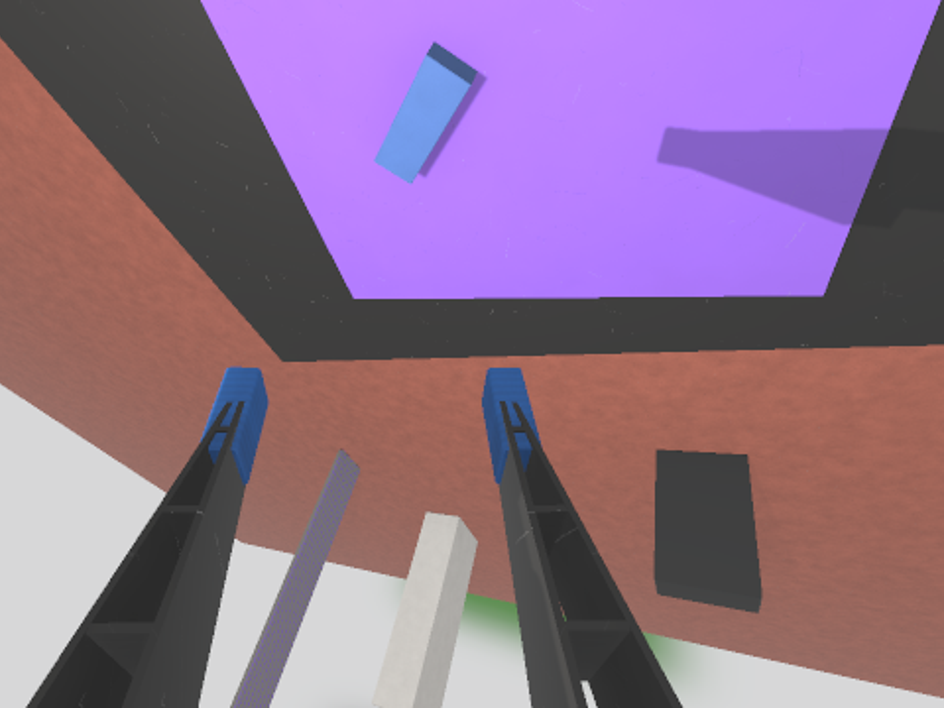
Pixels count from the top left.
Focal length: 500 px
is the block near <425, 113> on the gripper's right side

yes

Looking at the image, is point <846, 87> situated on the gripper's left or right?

right

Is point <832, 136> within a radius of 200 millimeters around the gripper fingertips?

no

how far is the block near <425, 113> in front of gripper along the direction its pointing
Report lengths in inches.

10.4 inches

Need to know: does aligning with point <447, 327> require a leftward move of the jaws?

no

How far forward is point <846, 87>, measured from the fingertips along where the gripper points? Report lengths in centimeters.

20.4 centimeters

